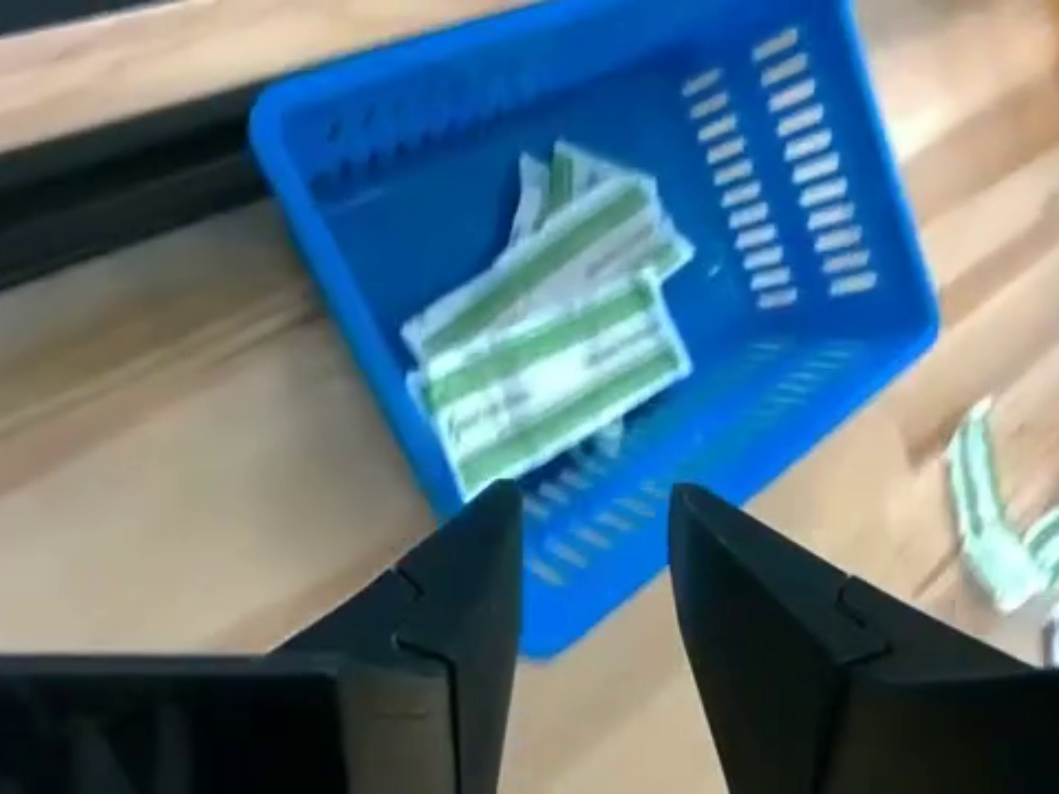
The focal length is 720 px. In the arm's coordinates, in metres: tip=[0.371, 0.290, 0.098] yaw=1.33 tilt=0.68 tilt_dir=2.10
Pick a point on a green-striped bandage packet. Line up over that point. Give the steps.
Green-striped bandage packet: pixel (543, 378)
Spot straight below the gripper: (406, 506)
Gap right in the image ≈ 0.026 m
Gap up in the image ≈ 0.032 m
Image right, in the arm's axes = (cos(yaw), sin(yaw)) = (cos(1.33), sin(1.33)) = (0.238, 0.971)
Image up, in the arm's axes = (-sin(yaw), cos(yaw)) = (-0.971, 0.238)
Move = gap right × image right + gap up × image up = 0.026 × (0.238, 0.971) + 0.032 × (-0.971, 0.238) = (-0.025, 0.033) m
Target = tip + move = (0.371, 0.290) + (-0.025, 0.033) = (0.346, 0.323) m
Distance to move = √((-0.025)² + 0.033²) = 0.041 m
Lined up to begin with (within 0.02 m)? 0.041 ≥ 0.02, so no
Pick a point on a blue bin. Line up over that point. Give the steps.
Blue bin: pixel (391, 131)
Spot straight below the gripper: (406, 506)
Gap right in the image ≈ -0.019 m
Gap up in the image ≈ 0.081 m
Image right, in the arm's axes = (cos(yaw), sin(yaw)) = (cos(1.33), sin(1.33)) = (0.238, 0.971)
Image up, in the arm's axes = (-sin(yaw), cos(yaw)) = (-0.971, 0.238)
Move = gap right × image right + gap up × image up = -0.019 × (0.238, 0.971) + 0.081 × (-0.971, 0.238) = (-0.083, 0.001) m
Target = tip + move = (0.371, 0.290) + (-0.083, 0.001) = (0.288, 0.291) m
Distance to move = √((-0.083)² + 0.001²) = 0.083 m
Lined up to begin with (within 0.02 m)? 0.083 ≥ 0.02, so no
